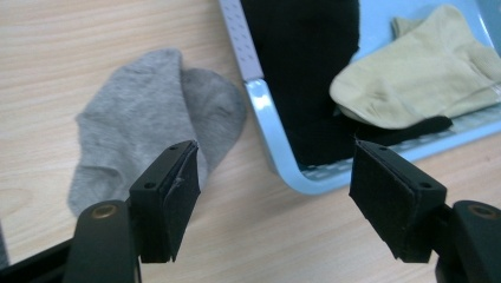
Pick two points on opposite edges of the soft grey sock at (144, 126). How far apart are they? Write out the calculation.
Physical span ≈ 12.2 cm
Edge pixels: (80, 141), (244, 105)
Span in the image = √((244 − 80)² + (141 − 105)²) = 168 px
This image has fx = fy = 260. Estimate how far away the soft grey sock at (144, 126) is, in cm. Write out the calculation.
Distance from the camera = focal length × physical span ÷ span in the image = 260 × 12.2 ÷ 168 = 18.9 cm
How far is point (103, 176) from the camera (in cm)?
17.7
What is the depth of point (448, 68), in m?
0.233
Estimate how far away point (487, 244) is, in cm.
5.1
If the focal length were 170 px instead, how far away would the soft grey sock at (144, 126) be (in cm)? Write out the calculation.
Distance from the camera = focal length × physical span ÷ span in the image = 170 × 12.2 ÷ 168 = 12.3 cm
